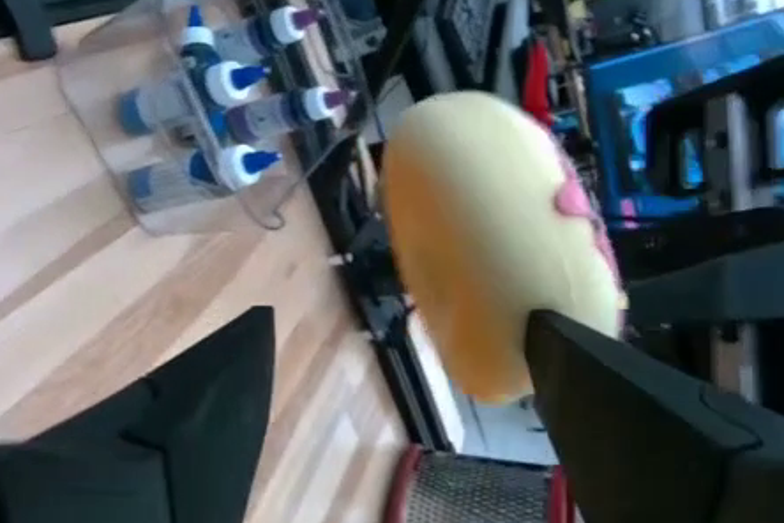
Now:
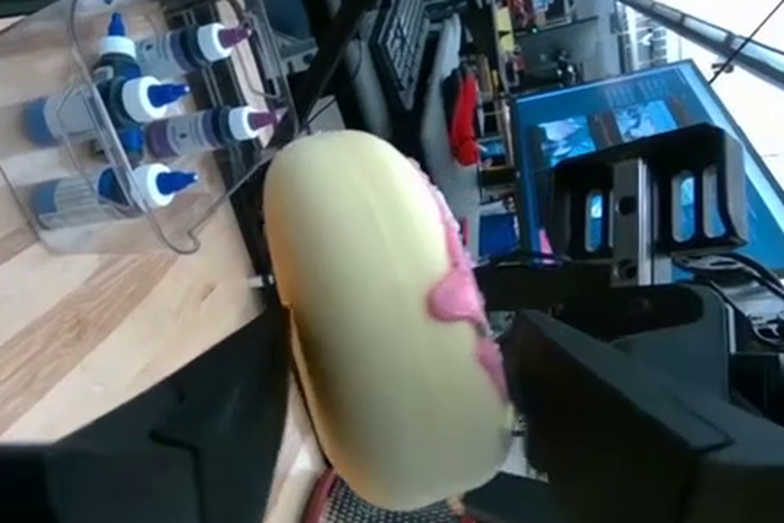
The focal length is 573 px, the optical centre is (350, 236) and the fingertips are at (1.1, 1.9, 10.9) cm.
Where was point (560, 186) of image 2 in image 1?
[655, 131]
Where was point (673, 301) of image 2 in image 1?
[769, 224]
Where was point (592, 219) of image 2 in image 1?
[688, 159]
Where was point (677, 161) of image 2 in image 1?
[772, 91]
